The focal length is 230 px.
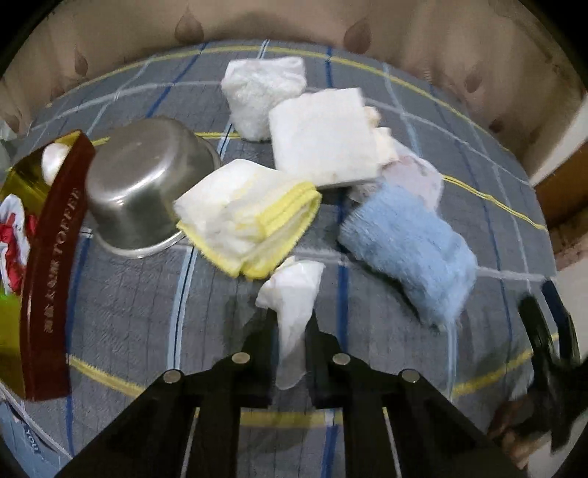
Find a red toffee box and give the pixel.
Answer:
(51,272)

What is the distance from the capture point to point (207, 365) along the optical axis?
11.7 centimetres

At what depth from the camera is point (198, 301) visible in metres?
0.130

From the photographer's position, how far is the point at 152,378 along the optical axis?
0.354ft

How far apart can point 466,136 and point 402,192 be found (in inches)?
11.78

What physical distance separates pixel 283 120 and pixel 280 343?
14.3 cm

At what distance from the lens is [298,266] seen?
129 millimetres

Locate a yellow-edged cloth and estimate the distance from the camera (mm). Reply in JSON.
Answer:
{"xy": [246, 217], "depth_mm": 103}

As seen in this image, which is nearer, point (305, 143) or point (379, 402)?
point (379, 402)

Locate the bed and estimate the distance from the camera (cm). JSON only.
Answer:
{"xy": [128, 313], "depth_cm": 12.0}

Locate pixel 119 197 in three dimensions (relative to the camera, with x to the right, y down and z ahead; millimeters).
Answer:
(-106, -35, 109)

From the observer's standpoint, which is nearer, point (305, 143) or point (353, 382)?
point (353, 382)

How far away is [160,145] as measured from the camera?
0.393 feet

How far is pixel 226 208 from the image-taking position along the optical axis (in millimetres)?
111

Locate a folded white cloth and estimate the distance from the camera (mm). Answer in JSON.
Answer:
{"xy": [323, 135], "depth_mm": 133}

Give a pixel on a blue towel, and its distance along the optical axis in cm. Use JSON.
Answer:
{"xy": [408, 250], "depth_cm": 12.5}

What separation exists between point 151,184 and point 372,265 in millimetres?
148

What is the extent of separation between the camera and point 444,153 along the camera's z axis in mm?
221

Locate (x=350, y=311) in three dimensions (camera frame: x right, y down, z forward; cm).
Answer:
(3.9, 3.7, 13.9)

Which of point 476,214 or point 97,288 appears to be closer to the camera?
point 97,288

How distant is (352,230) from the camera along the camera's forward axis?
132mm

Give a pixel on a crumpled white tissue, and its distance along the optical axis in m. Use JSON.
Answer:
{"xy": [294, 294], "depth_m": 0.120}

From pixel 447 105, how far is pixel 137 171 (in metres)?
0.490
